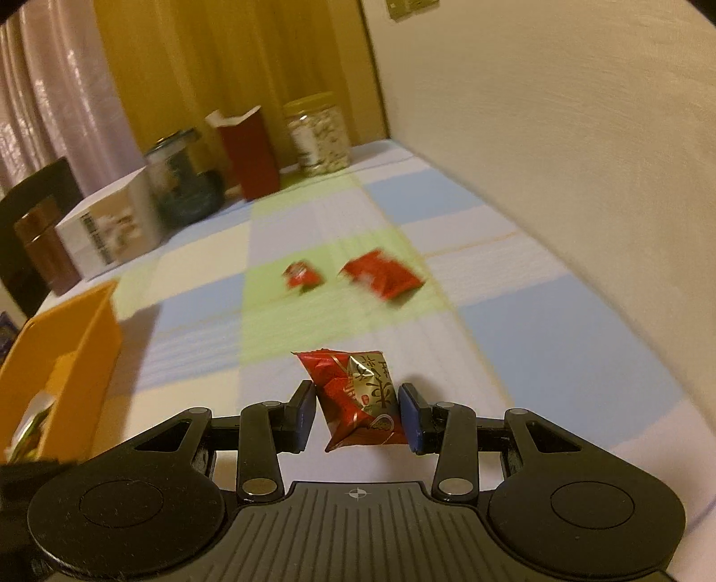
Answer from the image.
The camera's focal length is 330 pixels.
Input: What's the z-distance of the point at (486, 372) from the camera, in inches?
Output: 8 in.
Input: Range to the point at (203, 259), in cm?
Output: 42 cm.
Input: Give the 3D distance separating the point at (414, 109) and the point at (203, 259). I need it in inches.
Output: 16 in.
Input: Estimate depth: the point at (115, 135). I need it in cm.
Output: 109 cm.
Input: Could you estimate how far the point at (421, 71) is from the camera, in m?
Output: 0.39 m.
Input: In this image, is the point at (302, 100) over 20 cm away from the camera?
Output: Yes.
